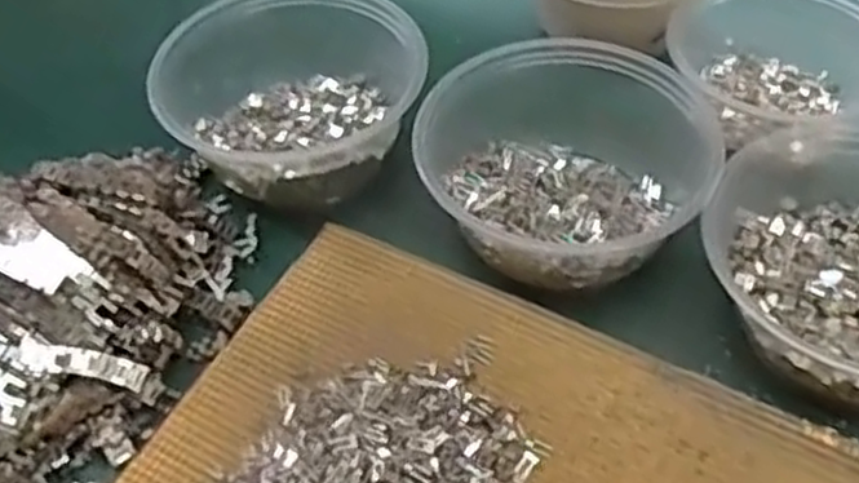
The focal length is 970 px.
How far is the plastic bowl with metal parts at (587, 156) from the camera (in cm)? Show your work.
Edges: (414, 164), (725, 164)
True size ≈ 14.8 cm
Size in pixels = 725 − 414 = 311 px
Depth = focal length × true size ÷ size in pixels = 970 × 14.8 ÷ 311 = 46.2 cm
